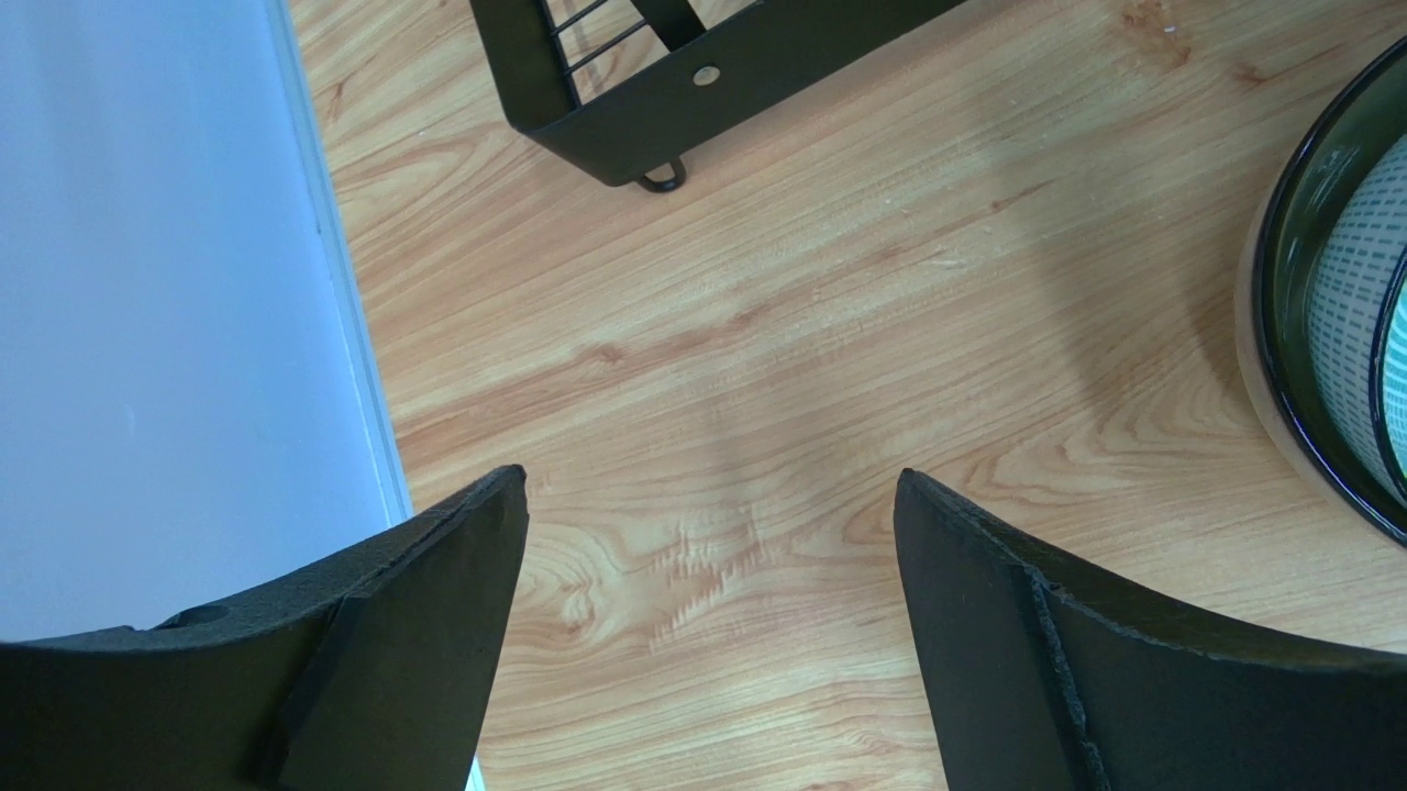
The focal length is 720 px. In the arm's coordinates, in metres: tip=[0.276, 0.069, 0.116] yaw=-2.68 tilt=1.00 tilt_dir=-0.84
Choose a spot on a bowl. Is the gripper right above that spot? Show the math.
Bowl: at (1360, 124)
Spot straight below the gripper: (830, 479)
Gap right in the picture ~ 0.126 m
Gap up in the picture ~ 0.075 m
Picture right, in the arm's axes = (cos(yaw), sin(yaw)) = (cos(-2.68), sin(-2.68)) = (-0.895, -0.445)
Picture up, in the arm's axes = (-sin(yaw), cos(yaw)) = (0.445, -0.895)
Move = gap right * picture right + gap up * picture up = 0.126 * (-0.895, -0.445) + 0.075 * (0.445, -0.895) = (-0.079, -0.123) m
New position = tip + move = (0.276, 0.069) + (-0.079, -0.123) = (0.197, -0.054) m
Length of the move = sqrt((-0.079)**2 + (-0.123)**2) = 0.146 m
Lined up (within 0.02 m)? 0.146 >= 0.02, so no
